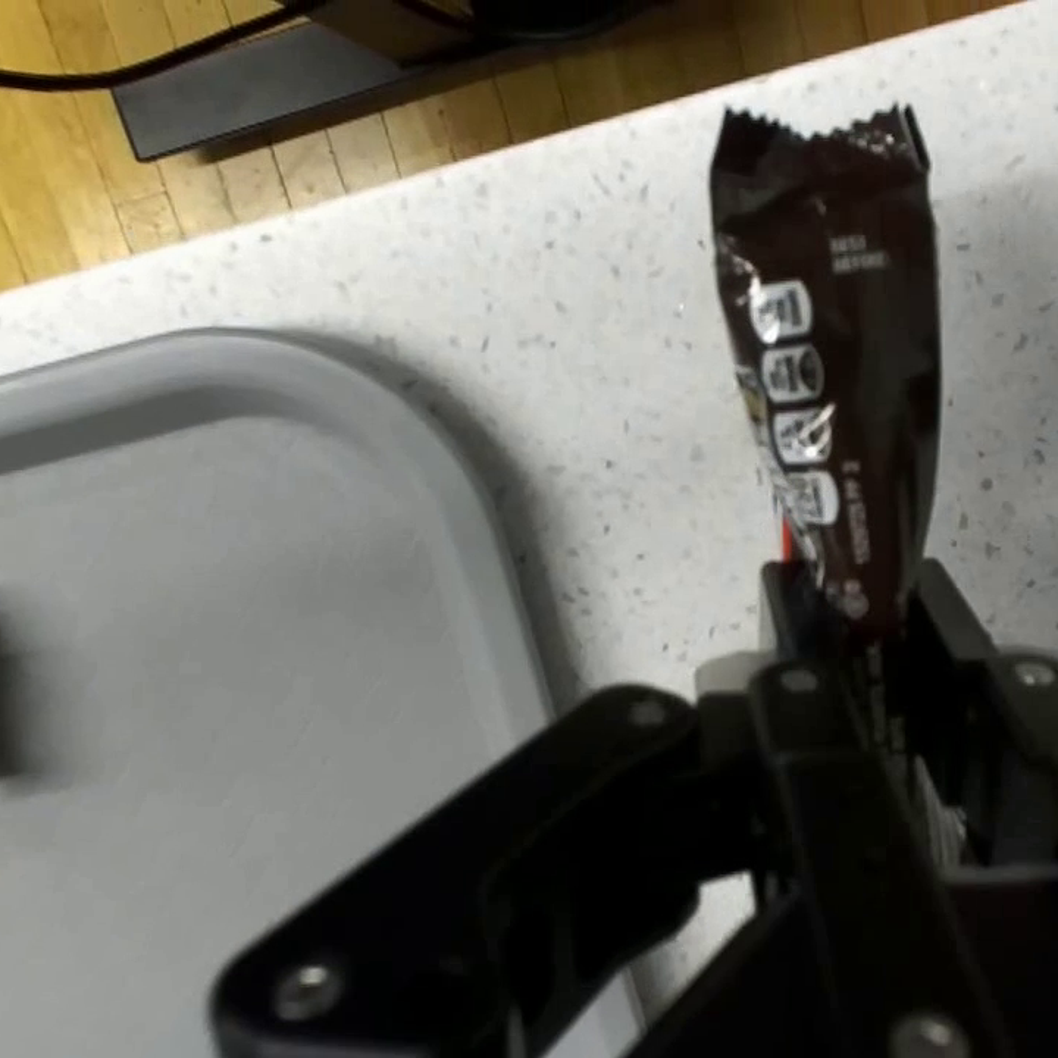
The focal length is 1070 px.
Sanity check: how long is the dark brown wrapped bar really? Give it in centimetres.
7

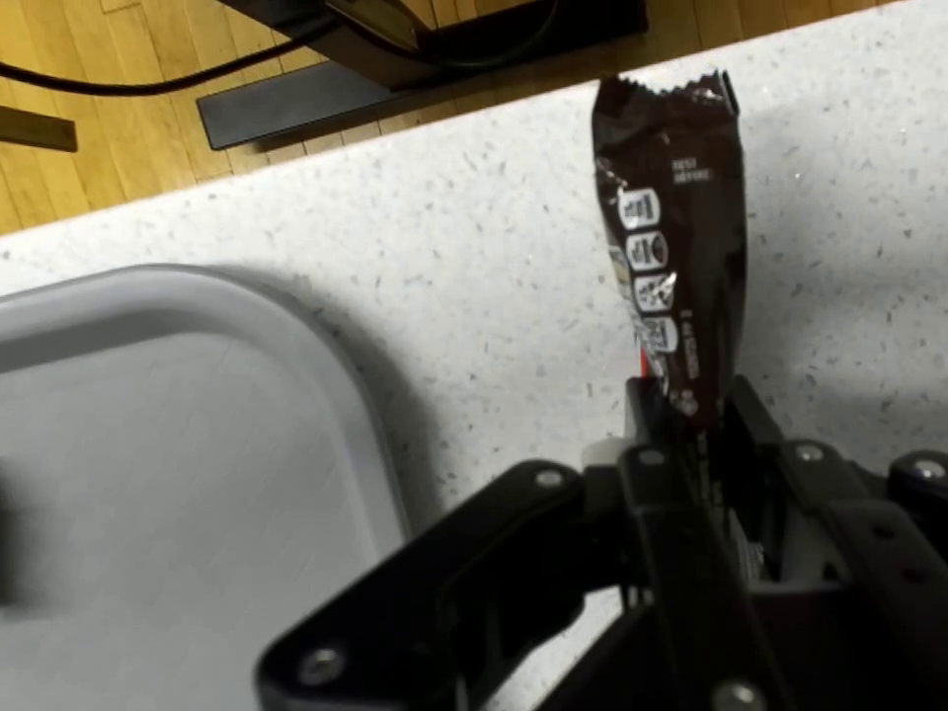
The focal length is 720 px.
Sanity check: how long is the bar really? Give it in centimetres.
6

